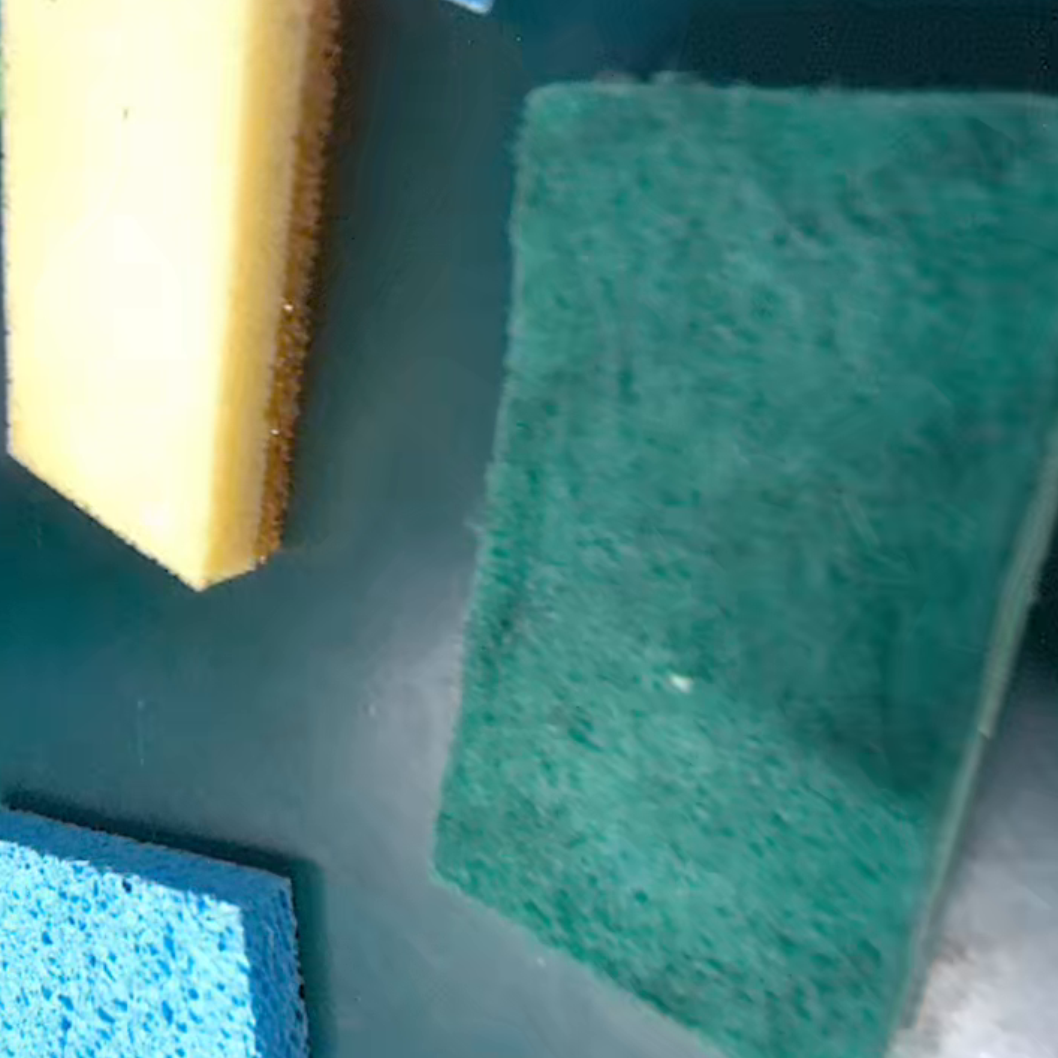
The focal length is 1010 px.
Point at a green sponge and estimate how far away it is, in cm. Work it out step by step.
Position in the image: (816, 280)
Opposite edges: (599, 971), (853, 94)
Size in pixels = √((853 − 599)² + (971 − 94)²) = 913 px
Real size ≈ 11.1 cm
Distance from the camera = focal length × real size / size in pixels = 1010 × 11.1 / 913 = 12.3 cm
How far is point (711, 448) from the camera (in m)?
0.128
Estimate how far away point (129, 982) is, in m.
0.232
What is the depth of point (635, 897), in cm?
14.3
